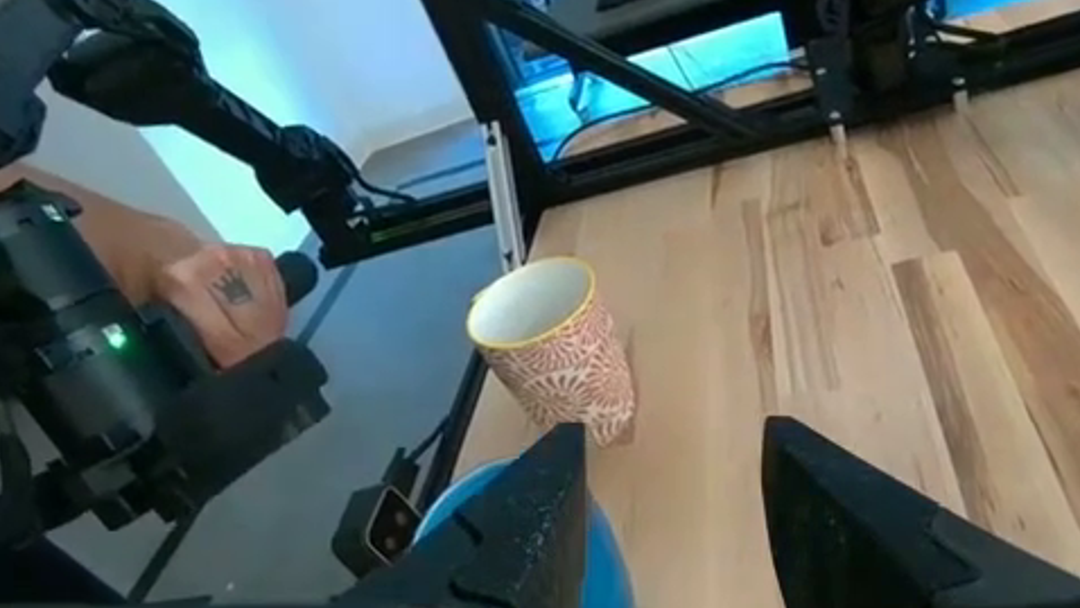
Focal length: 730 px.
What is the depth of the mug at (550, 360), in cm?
43.8
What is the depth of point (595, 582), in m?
0.308
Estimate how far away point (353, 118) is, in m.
3.685
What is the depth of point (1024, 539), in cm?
33.9
